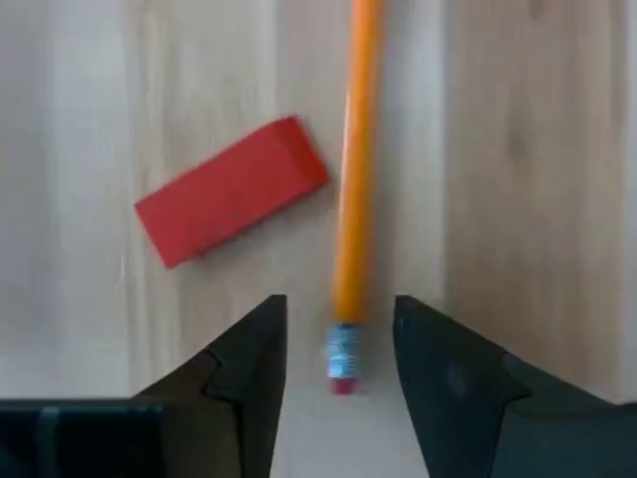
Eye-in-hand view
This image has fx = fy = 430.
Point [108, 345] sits 4.7 in from the camera.
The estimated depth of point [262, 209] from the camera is 4.3 in.
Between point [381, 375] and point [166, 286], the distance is 2.5 in.
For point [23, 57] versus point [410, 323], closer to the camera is point [410, 323].
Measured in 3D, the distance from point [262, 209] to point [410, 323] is 1.8 in.
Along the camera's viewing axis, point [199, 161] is 4.5 in out.
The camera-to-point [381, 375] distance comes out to 4.4 in.
